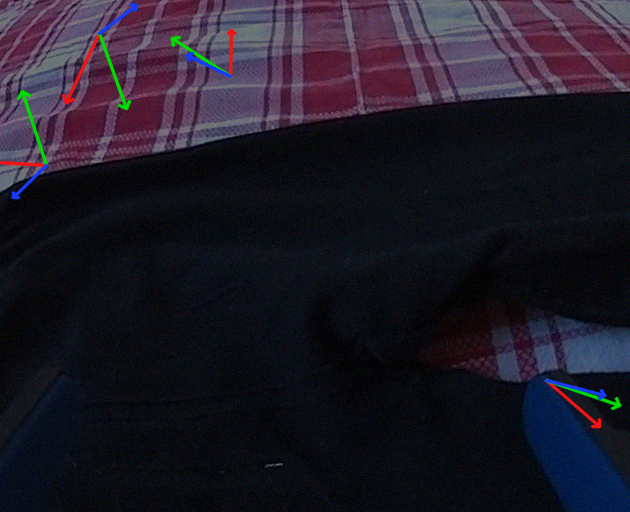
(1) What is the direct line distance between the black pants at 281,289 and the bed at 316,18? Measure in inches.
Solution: 11.2
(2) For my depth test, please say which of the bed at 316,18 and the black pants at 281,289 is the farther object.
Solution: bed
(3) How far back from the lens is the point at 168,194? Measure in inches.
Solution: 10.5
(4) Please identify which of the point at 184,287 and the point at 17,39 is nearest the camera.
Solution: point at 184,287
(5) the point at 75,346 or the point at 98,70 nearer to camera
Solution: point at 75,346
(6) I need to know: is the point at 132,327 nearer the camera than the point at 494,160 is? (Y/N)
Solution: Y
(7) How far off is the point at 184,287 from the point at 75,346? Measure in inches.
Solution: 2.2
